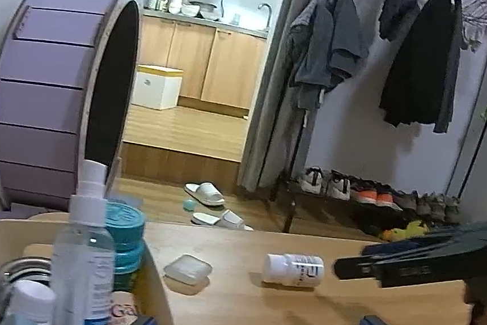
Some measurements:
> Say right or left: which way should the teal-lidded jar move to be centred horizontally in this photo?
right
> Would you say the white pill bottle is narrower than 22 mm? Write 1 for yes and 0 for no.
0
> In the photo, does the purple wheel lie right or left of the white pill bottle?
left
